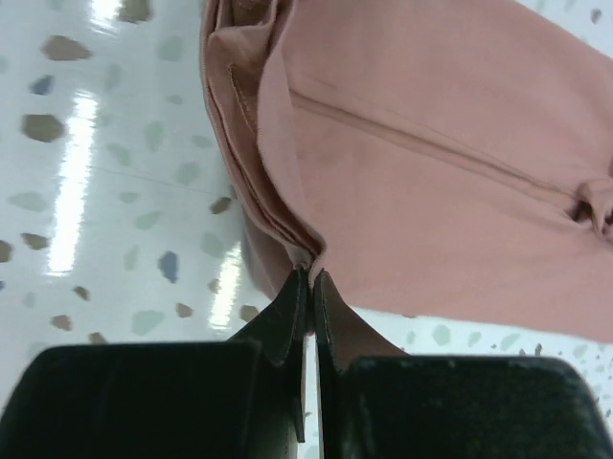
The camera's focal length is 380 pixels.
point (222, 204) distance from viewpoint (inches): 9
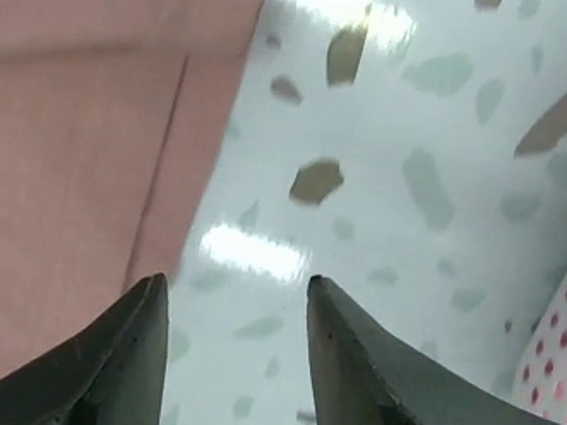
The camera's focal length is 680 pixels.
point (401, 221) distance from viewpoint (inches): 9
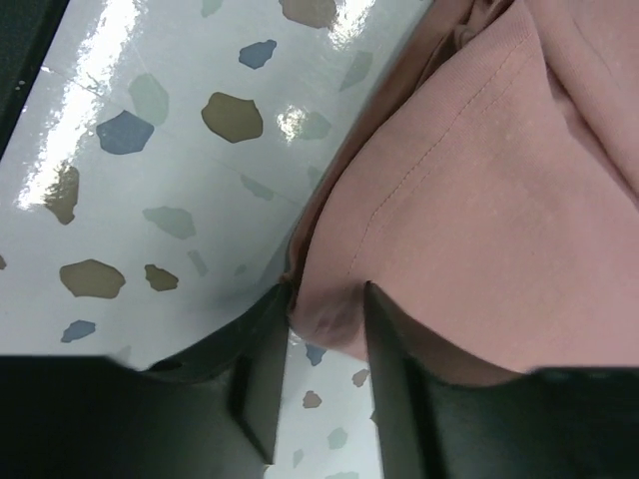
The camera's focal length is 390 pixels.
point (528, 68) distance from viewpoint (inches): 5
